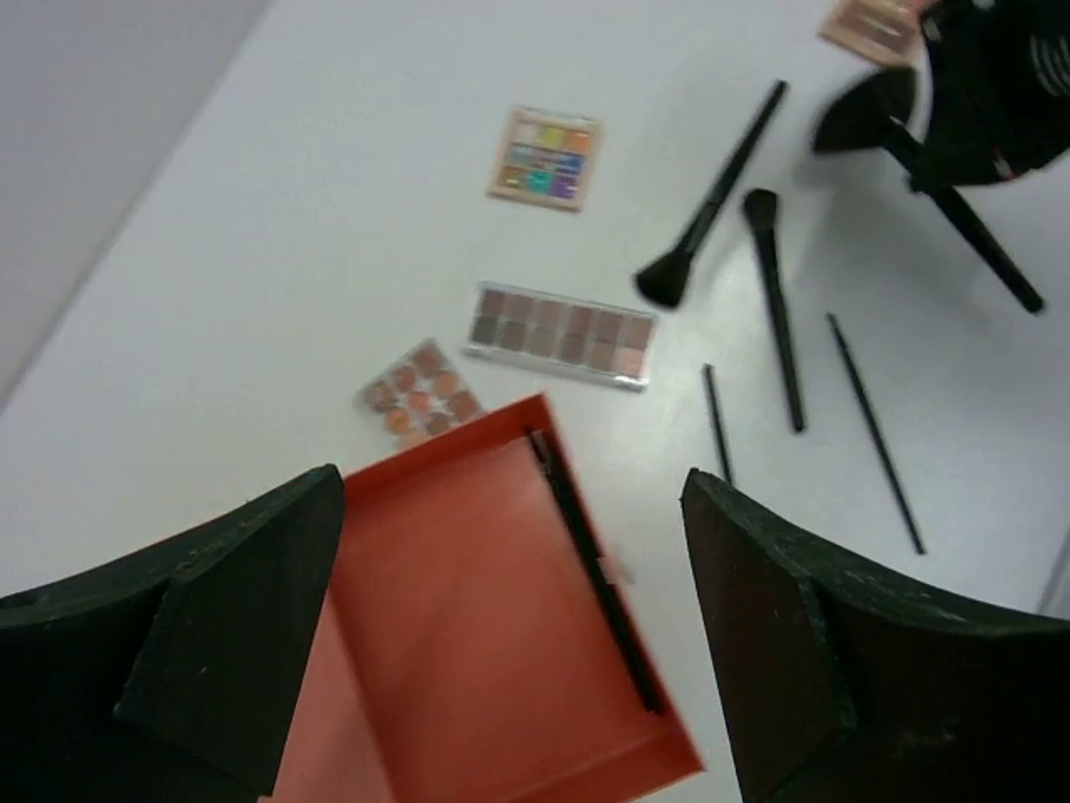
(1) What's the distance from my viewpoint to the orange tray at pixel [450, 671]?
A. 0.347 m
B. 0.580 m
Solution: A
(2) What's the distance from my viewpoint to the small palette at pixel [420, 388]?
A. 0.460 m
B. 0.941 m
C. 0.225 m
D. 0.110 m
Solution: A
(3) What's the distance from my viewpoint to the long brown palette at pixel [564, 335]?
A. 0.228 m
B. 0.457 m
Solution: B
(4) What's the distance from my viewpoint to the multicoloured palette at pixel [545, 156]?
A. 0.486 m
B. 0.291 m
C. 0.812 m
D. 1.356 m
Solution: A
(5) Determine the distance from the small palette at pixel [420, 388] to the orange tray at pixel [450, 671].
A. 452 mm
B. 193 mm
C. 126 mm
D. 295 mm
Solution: B
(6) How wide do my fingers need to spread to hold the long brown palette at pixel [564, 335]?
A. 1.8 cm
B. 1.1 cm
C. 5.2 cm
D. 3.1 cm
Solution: C
